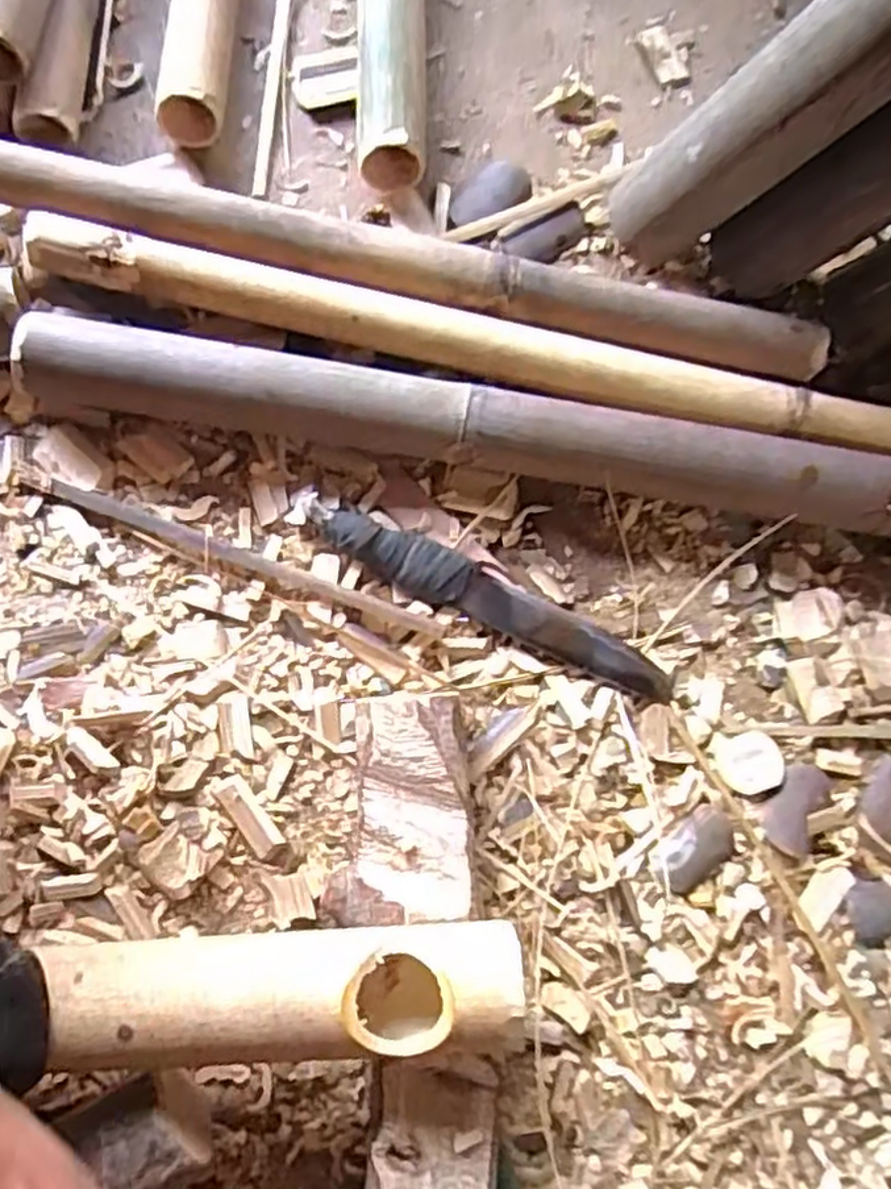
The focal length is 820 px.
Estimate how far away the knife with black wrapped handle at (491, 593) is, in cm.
56.5
